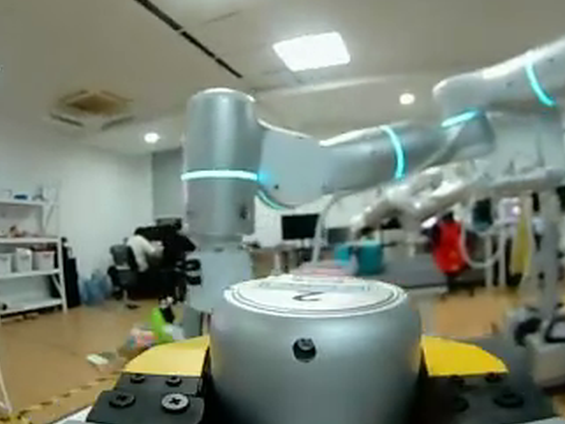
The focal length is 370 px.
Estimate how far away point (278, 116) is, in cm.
479.0
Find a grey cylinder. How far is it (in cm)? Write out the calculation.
Pixel: (226, 132)
Edges: (215, 239), (227, 90)
Size in the image = √((227 − 215)² + (239 − 90)²) = 149 px
True size ≈ 18.6 cm
Distance = focal length × true size ÷ size in the image = 370 × 18.6 ÷ 149 = 46.2 cm
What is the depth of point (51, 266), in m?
3.837
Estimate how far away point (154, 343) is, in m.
2.297
